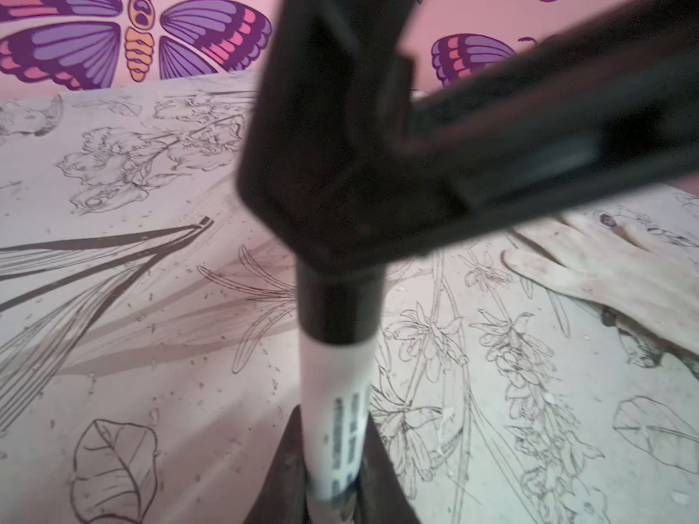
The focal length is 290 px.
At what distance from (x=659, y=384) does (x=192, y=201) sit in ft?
1.04

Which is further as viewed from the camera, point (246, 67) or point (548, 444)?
point (246, 67)

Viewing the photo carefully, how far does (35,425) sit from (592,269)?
0.34 m

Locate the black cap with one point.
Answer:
[340,304]

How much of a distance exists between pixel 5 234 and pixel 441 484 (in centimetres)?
27.3

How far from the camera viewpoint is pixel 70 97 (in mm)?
298

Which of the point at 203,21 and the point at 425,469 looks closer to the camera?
the point at 425,469

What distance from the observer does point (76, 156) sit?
231 mm

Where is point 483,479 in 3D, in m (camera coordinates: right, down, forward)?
(0.056, 0.086, 0.131)

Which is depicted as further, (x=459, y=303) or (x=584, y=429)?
(x=459, y=303)

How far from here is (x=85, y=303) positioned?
147 millimetres

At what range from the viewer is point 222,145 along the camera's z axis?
0.928 ft

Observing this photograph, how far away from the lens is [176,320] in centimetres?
15.1

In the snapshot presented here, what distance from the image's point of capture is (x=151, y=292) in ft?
0.52

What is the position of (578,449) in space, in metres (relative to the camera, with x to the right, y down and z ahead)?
(0.107, 0.082, 0.148)

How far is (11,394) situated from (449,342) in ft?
0.68

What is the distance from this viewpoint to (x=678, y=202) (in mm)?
362

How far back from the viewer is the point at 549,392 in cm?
16.5

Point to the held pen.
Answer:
(335, 385)
